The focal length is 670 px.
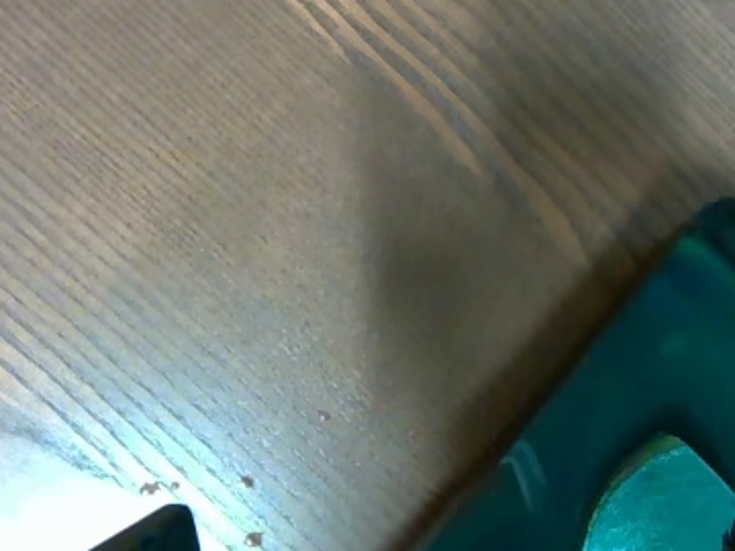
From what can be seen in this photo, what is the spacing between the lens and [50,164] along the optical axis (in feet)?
0.87

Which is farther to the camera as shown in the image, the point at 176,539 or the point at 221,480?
the point at 221,480

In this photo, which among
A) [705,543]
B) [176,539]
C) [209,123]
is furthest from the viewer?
[209,123]

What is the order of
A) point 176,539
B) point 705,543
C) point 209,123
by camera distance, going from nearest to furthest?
1. point 176,539
2. point 705,543
3. point 209,123

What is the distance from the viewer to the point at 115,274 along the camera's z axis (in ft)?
0.86

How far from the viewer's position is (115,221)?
10.44 inches

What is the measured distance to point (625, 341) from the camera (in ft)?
0.89

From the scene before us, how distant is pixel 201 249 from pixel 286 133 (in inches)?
2.26

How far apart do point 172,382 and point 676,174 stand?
0.23 m

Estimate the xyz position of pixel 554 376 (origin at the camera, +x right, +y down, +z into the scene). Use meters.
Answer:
(0.079, 0.043, 0.271)

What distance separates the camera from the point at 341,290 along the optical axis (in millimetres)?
269

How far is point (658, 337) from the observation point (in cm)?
27.4

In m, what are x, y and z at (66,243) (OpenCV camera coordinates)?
(-0.109, -0.011, 0.263)

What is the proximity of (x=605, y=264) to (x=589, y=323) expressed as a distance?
0.03 meters

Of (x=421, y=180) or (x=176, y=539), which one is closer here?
(x=176, y=539)

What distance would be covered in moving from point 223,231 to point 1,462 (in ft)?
0.37

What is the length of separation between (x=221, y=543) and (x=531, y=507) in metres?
0.12

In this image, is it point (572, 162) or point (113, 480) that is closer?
point (113, 480)

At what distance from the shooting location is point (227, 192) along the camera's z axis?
0.27 meters

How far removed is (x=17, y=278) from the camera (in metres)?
0.26

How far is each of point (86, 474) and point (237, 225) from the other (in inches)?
4.18

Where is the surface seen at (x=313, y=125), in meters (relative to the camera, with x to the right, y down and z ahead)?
(-0.021, -0.060, 0.277)

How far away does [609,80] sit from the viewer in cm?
29.3
